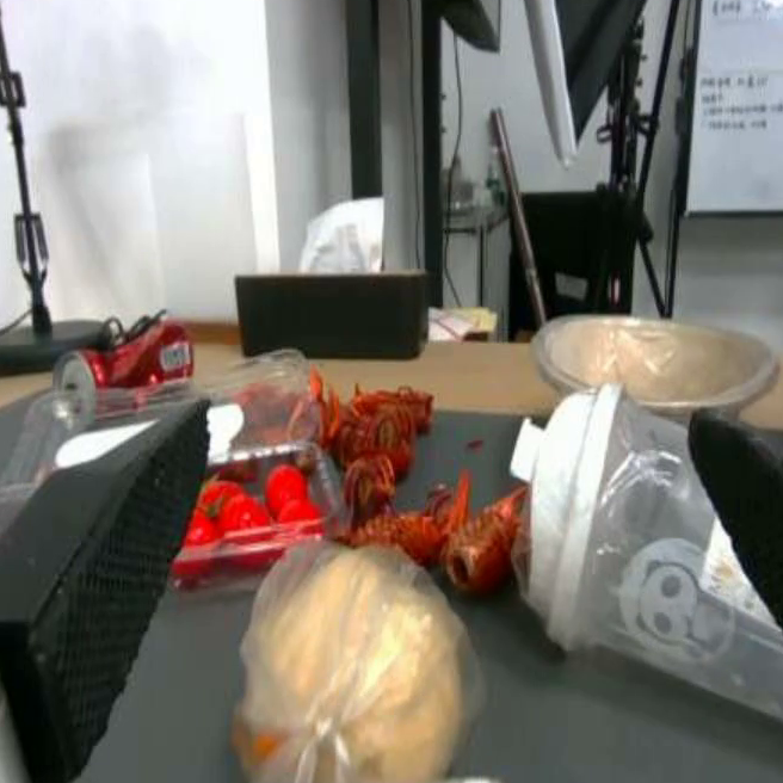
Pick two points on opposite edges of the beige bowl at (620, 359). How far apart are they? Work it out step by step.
Actual size: about 16.0 cm
Endpoints: (533, 345), (770, 385)
Size in pixels = sqrt((770 - 533)^2 + (385 - 345)^2) = 240 px
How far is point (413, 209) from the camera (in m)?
1.327
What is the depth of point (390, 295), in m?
0.688
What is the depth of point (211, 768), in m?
0.218
